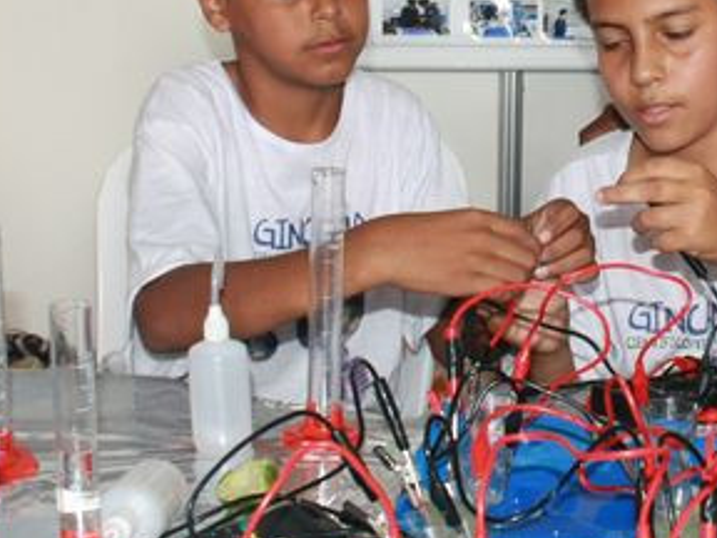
Query: will need to grip the small dropper bottle at pixel (217,382), how wide is it
Result: 0.04 meters.
Query: In this picture, how far from the camera is the small dropper bottle at pixel (217,382)?
Result: 1.32 meters.
Query: How long is the small dropper bottle at pixel (217,382) in actual size?
Result: 0.14 meters.
